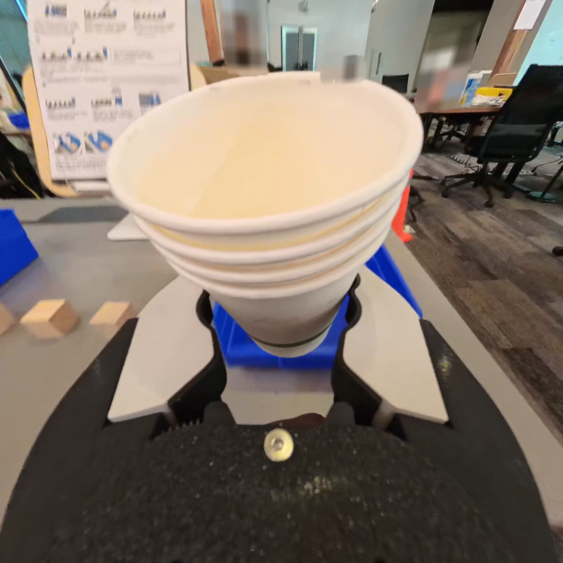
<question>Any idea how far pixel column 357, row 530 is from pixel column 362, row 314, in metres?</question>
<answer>Straight line: 0.061 metres.</answer>
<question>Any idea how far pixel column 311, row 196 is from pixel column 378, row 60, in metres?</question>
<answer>Straight line: 6.909 metres.</answer>
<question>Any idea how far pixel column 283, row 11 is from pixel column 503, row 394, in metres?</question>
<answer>Straight line: 6.676 metres.</answer>
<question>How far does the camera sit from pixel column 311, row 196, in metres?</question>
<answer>About 0.099 metres from the camera.</answer>
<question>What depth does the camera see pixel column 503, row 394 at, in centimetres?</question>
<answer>It's 27.4 centimetres away.</answer>
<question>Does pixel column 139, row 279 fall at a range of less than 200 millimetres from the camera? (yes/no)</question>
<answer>no</answer>
